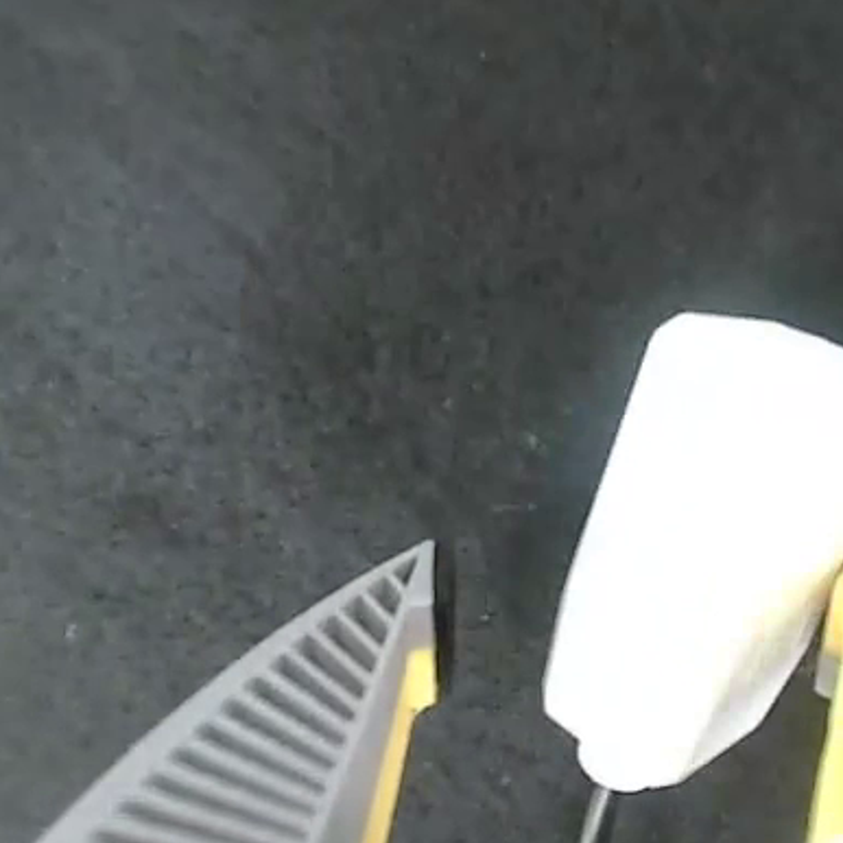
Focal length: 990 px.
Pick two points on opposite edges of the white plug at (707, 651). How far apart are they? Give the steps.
Physical size ≈ 3.0 cm
Edge pixels: (565, 591), (786, 685)
Size in pixels = √((786 − 565)² + (685 − 591)²) = 240 px
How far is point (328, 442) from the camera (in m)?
0.127
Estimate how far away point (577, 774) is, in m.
0.135
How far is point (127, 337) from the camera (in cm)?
12.7
